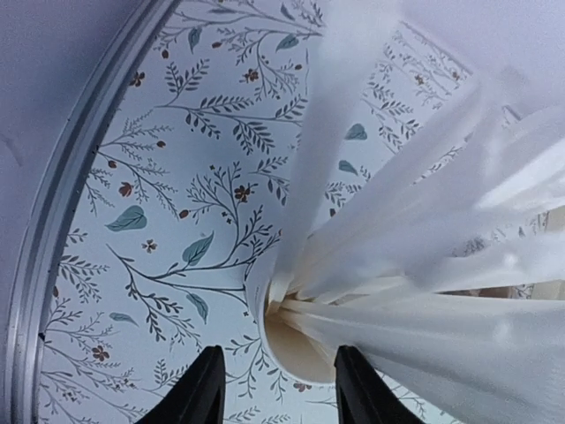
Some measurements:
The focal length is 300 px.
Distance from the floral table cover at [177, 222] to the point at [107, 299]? 8.7 cm
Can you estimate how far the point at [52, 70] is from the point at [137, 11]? 11.6 cm
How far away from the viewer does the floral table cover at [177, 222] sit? 23.1 cm
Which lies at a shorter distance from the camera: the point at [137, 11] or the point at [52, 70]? the point at [52, 70]
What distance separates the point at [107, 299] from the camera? 20.5 cm
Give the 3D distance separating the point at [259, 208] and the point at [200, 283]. 8.0 cm
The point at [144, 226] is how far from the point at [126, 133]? 8.0 cm
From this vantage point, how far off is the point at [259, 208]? 25.3 cm
